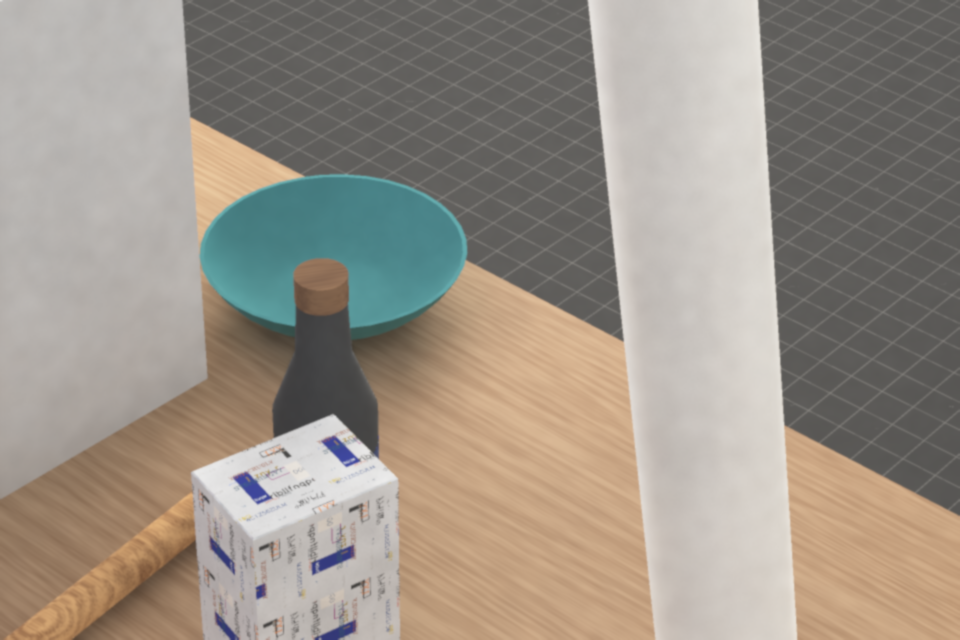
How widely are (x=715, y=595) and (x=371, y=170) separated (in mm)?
2062

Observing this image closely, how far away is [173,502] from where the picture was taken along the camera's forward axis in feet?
5.243

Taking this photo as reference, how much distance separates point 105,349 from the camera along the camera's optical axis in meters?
1.611

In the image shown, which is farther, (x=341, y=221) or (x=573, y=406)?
(x=341, y=221)

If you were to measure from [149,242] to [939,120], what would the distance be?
1794 millimetres

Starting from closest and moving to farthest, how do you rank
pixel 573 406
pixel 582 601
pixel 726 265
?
1. pixel 726 265
2. pixel 582 601
3. pixel 573 406

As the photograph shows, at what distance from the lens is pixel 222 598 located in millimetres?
1376

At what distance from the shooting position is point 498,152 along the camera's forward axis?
3134 millimetres

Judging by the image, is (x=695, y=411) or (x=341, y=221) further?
(x=341, y=221)

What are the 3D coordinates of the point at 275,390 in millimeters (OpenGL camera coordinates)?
(-134, -46, -1689)

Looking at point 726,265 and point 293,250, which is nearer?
point 726,265

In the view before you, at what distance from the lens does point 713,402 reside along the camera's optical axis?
101.1cm

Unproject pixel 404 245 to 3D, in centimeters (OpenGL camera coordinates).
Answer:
(-5.3, 5.2, -179.8)

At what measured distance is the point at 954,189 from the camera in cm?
308.0

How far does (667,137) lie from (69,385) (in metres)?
0.743

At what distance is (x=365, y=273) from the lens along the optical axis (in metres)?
1.788

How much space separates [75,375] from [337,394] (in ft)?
0.809

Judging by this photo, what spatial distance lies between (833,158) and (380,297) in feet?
4.806

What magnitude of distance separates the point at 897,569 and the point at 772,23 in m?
1.917

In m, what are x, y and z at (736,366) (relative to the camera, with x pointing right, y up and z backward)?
(0.100, -0.018, -1.004)

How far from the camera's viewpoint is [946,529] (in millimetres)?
1586

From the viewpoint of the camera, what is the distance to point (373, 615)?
139.5cm

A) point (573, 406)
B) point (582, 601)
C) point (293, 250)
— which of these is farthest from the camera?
point (293, 250)
